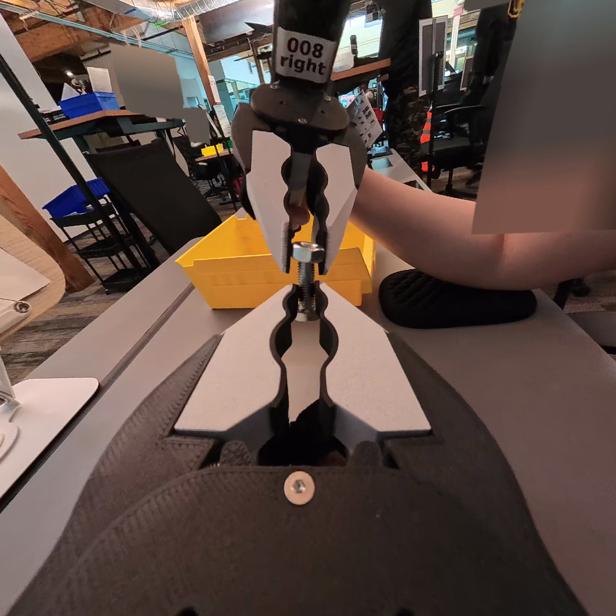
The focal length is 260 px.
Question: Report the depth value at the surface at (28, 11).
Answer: 3.507 m

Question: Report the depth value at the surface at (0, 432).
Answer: 0.309 m

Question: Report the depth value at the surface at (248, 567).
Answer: 0.041 m

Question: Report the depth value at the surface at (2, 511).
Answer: 0.241 m

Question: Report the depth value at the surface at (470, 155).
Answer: 1.899 m

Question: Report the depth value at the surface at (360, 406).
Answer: 0.070 m

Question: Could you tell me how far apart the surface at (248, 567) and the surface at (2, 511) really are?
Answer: 0.372 m

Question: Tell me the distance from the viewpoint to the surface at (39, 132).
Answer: 1.826 m

